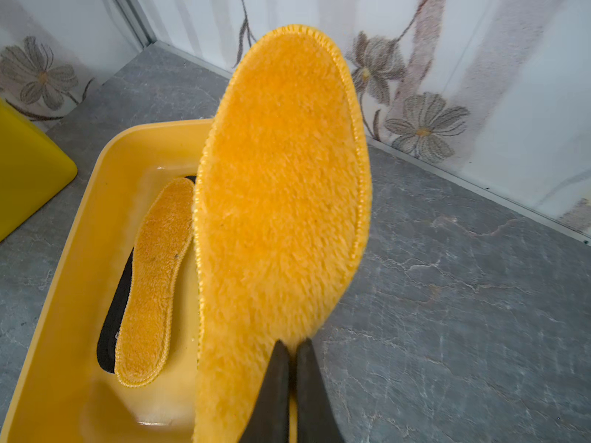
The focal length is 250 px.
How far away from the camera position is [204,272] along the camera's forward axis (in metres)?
0.097

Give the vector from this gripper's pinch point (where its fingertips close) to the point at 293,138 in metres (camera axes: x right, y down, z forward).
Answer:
(0.001, -0.080, 0.004)

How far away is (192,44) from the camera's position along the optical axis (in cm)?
48.0

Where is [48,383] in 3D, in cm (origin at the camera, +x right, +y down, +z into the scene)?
(-23.0, 14.0, 22.9)

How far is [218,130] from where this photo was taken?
112 millimetres

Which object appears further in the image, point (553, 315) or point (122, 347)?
point (553, 315)

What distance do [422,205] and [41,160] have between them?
522mm

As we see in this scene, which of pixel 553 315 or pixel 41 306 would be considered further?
pixel 41 306

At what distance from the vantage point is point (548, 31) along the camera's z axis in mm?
228

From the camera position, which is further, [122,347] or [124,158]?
[124,158]

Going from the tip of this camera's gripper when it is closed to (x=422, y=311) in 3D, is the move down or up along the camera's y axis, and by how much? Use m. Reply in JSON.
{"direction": "down", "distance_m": 0.046}

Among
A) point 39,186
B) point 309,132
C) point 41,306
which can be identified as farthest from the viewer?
point 39,186

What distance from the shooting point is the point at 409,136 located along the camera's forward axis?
374mm

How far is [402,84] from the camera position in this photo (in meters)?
0.325

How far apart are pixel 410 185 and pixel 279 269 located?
31.6cm

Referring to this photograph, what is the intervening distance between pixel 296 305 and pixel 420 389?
0.843ft

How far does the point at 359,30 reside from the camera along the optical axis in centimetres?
30.5

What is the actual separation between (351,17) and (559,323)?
1.308 ft

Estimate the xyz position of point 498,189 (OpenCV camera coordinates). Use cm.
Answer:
(28.5, -4.3, 35.7)

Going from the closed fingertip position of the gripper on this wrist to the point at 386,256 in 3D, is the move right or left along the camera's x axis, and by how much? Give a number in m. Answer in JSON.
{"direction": "right", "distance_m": 0.115}

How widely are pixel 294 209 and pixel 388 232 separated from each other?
0.866 ft

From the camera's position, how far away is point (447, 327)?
283mm

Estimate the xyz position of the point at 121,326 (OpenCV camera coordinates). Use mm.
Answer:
(-191, 107, 270)

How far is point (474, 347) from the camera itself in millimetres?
274

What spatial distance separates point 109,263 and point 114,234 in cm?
3.4

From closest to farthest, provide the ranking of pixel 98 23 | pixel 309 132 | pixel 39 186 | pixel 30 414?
pixel 309 132, pixel 30 414, pixel 39 186, pixel 98 23

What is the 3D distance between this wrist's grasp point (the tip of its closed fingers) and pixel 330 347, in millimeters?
205
